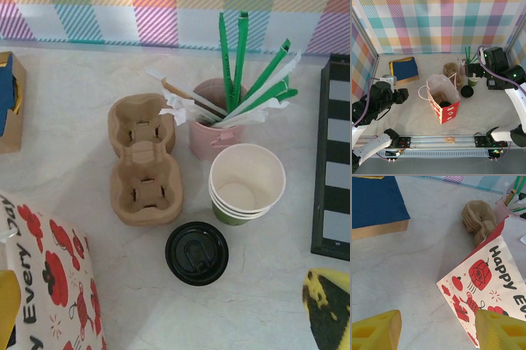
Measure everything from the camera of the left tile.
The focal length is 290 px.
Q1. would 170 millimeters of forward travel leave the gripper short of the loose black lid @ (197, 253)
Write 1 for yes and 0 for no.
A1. 1

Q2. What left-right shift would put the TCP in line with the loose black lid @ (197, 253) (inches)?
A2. 2.3 inches to the right, more or less.

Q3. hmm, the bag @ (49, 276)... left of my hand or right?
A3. Pretty sure it's left.

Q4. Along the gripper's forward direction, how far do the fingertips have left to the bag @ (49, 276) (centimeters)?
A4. 13.1 centimeters or so.

